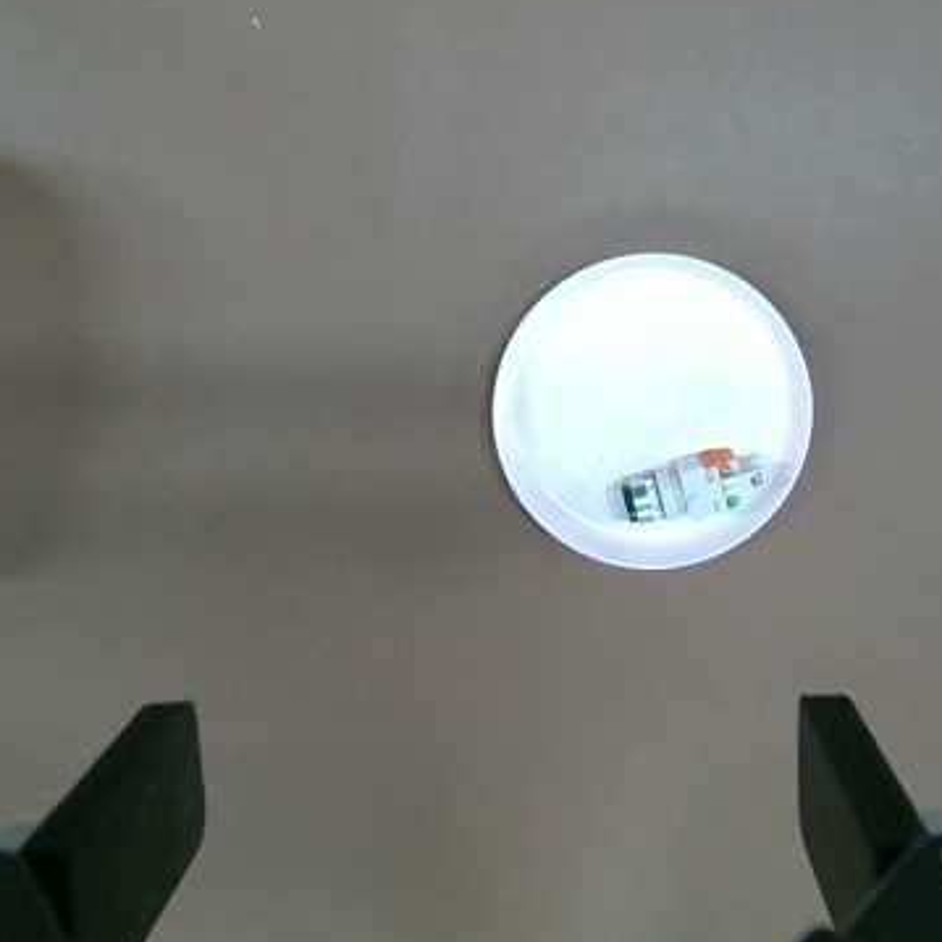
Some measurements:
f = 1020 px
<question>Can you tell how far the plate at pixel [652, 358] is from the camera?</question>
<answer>59.8 cm</answer>
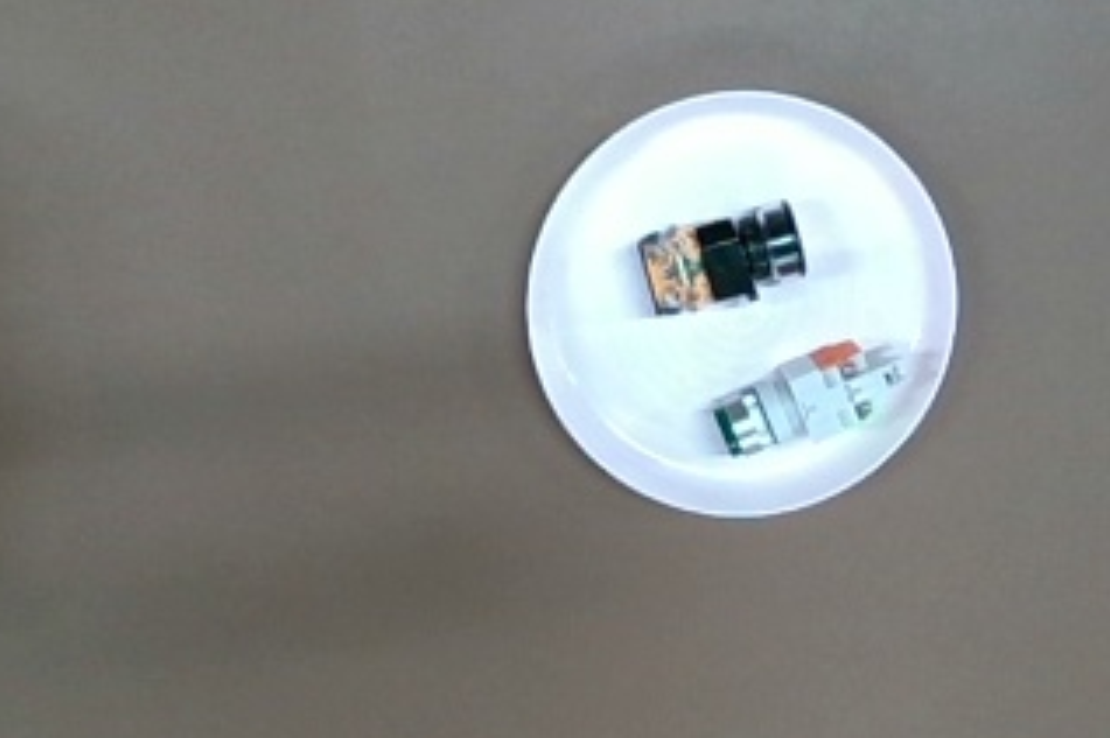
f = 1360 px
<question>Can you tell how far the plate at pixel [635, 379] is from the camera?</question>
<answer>60.3 cm</answer>
